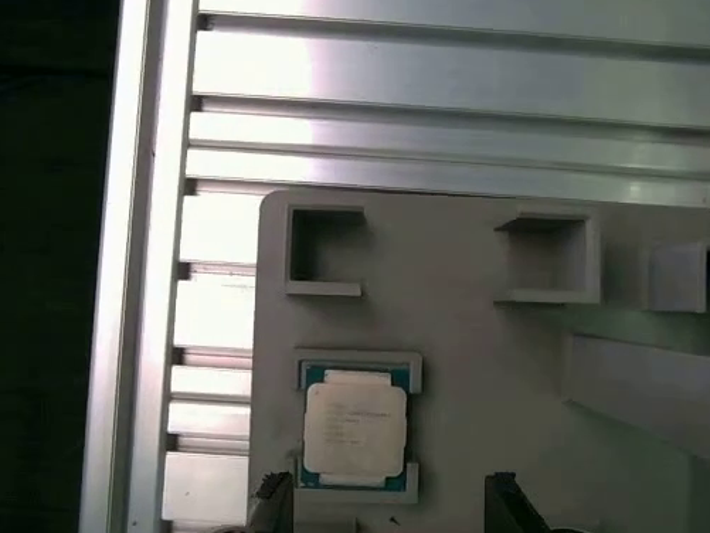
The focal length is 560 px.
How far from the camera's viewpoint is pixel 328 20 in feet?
0.885

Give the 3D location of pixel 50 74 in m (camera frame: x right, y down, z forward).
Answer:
(-0.598, -0.377, 1.097)

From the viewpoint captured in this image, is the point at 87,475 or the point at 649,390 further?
the point at 87,475

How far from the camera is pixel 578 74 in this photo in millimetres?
270

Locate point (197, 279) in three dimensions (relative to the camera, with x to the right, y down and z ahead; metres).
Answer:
(-0.074, 0.006, 0.265)

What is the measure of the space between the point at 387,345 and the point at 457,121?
0.365 feet

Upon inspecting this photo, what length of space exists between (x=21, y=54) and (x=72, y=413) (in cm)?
71.5

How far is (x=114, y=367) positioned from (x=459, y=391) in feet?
0.524

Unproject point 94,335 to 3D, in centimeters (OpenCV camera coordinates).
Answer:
(-12.1, 3.2, 26.0)

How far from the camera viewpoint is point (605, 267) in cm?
25.9

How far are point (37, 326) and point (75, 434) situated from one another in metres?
0.222

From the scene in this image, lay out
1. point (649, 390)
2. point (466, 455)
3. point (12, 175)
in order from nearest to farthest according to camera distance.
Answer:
point (649, 390), point (466, 455), point (12, 175)

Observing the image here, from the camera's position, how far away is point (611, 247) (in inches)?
10.22

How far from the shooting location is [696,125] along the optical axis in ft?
0.881

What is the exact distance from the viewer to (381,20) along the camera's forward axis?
0.269m

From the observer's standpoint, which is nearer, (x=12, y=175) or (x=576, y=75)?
(x=576, y=75)

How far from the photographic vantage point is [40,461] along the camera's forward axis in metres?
1.070

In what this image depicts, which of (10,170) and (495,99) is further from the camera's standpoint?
(10,170)

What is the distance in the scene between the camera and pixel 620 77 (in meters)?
0.270

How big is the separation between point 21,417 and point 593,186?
115.6 cm

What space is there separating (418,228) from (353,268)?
0.115ft

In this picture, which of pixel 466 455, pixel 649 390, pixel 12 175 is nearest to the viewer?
pixel 649 390

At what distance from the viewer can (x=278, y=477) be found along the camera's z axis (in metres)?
0.147
